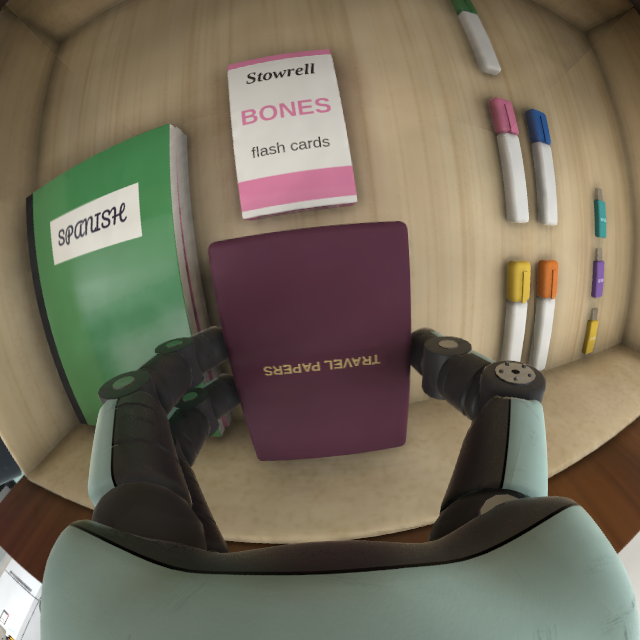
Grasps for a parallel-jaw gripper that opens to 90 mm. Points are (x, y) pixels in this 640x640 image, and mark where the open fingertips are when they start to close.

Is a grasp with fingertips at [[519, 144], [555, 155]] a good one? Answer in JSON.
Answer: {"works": true}

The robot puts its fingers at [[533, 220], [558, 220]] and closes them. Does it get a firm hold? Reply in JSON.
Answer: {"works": false, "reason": "off_balance"}

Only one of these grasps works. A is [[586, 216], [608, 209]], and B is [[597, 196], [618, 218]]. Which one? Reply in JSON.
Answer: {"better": "A", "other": "finger_hits_object"}

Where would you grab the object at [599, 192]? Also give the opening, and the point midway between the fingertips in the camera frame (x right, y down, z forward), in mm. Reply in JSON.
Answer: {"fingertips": [[585, 204], [609, 224]], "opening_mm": 64, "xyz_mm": [318, -120, 178]}

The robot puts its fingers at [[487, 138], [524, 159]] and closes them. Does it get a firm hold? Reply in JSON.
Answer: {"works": true}

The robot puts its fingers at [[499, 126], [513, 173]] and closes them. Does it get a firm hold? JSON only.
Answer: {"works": false, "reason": "too_narrow"}

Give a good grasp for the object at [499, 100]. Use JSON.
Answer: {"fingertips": [[490, 155], [524, 162]]}

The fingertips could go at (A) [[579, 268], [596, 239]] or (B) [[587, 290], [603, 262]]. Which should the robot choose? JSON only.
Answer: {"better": "B", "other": "slips"}

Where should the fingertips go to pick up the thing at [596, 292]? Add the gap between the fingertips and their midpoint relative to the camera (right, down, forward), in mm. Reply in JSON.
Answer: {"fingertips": [[582, 268], [607, 277]], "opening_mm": 68, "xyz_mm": [322, -55, 197]}

